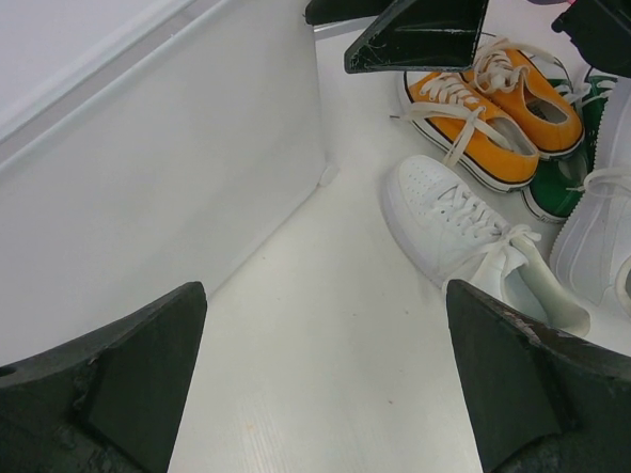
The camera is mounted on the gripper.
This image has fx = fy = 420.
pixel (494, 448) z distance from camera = 0.101 meters
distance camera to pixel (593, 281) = 0.423 meters
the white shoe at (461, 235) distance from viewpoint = 0.441 meters
